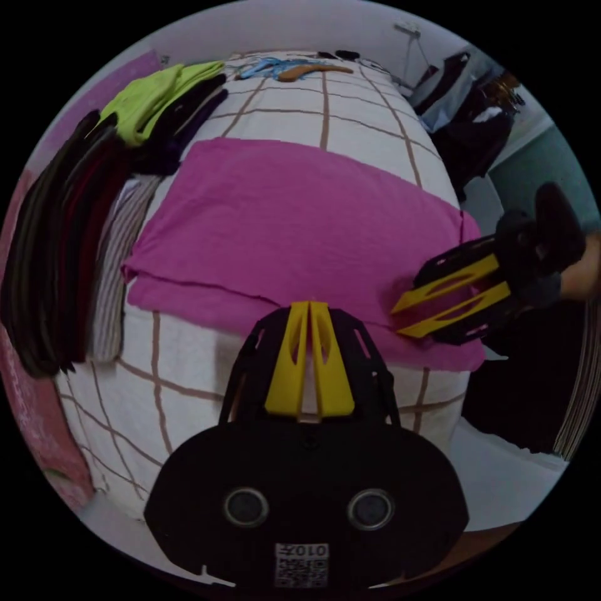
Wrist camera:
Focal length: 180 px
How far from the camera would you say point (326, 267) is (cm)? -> About 21 cm.
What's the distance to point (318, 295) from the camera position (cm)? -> About 20 cm.
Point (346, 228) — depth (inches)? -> About 8 in.
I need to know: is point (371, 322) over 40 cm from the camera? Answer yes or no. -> No.
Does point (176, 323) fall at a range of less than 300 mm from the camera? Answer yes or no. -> Yes.
